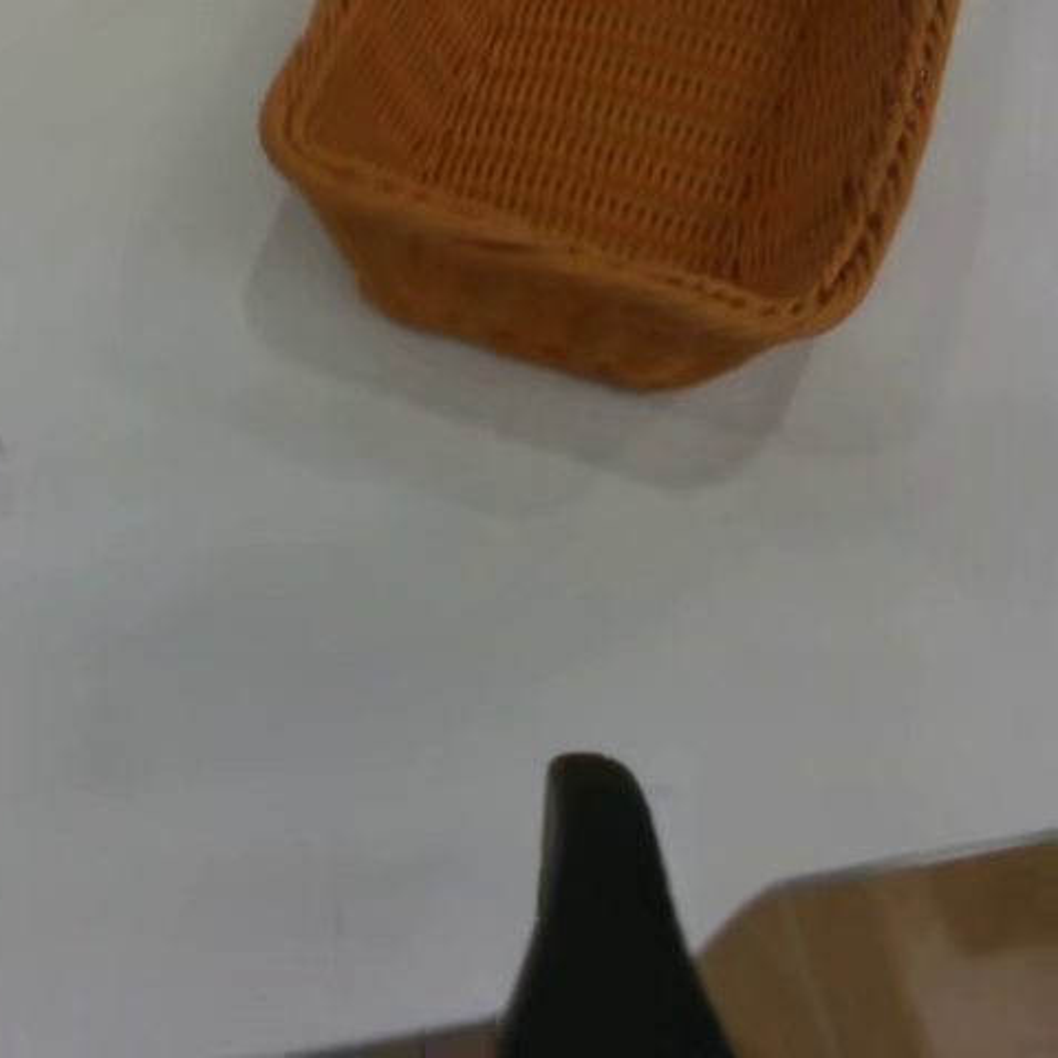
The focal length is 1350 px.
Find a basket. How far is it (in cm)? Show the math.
Location: (620, 289)
Edge pixels: (305, 195), (909, 195)
Span in the image = 909 - 305 = 604 px
Physical span ≈ 18.7 cm
Depth = focal length × physical span / span in the image = 1350 × 18.7 / 604 = 41.8 cm
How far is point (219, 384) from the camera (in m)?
0.504
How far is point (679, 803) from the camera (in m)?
0.430
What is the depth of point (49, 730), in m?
0.441
